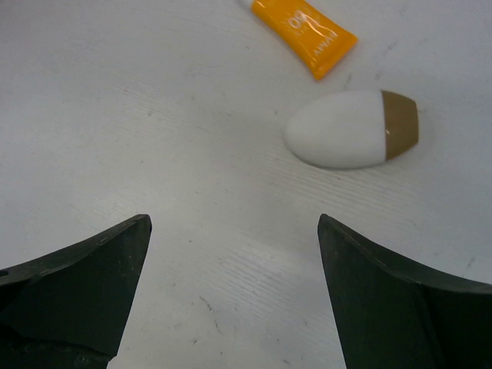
| the orange white-capped tube near (304, 31) fingertip range | 185 millimeters |
